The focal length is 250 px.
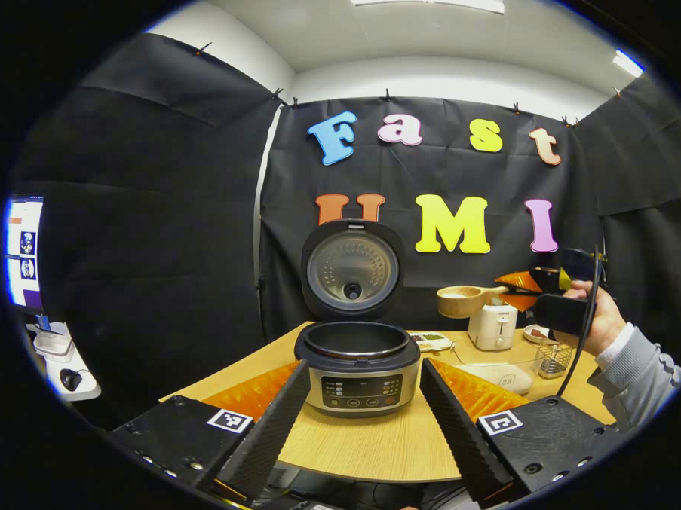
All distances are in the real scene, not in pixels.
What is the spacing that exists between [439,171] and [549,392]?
40.74 inches

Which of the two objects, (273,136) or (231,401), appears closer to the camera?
(231,401)

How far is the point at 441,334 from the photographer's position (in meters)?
0.815

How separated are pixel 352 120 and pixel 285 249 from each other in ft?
2.665

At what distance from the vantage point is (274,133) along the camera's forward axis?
1128mm

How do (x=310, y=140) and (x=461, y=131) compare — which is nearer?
(x=461, y=131)

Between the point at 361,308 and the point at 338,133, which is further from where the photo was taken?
the point at 338,133

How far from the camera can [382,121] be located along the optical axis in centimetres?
103.3

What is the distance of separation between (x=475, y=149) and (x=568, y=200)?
1.822 ft

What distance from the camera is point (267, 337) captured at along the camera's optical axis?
3.655 feet

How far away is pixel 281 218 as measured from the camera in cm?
109.6

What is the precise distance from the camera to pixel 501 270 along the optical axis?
85.0 cm

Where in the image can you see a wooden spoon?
(465,300)

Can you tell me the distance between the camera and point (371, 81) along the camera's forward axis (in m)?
1.079

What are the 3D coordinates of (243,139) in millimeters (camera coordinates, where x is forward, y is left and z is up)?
(943, 472, 603)

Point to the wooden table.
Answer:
[377,444]

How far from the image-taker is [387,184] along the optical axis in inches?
40.25

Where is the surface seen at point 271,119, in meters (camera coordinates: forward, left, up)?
(1.062, 0.401, 0.815)

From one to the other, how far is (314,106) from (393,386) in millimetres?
1446
